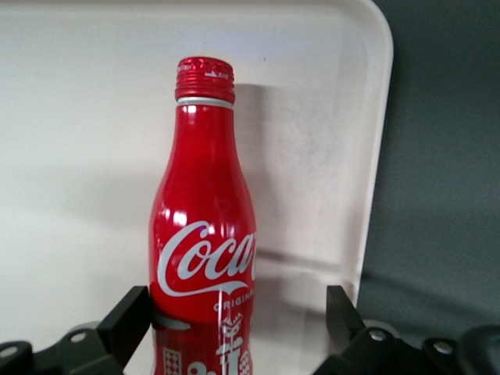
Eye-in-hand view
Operator: How far does the hand have to reach forward to get level with the tray at pixel [328, 141]? Roughly is fine. Spell it out.
Robot: three centimetres
Operator: Gripper-to-bottle at pixel [205, 258] alignment offset, please. Roughly is fine. Spell it out.
Robot: one centimetre left, three centimetres up
Operator: sideways + vertical offset from gripper axis to the tray at pixel [328, 141]
Roughly is fine. Spell it out.
Robot: five centimetres right, eight centimetres up
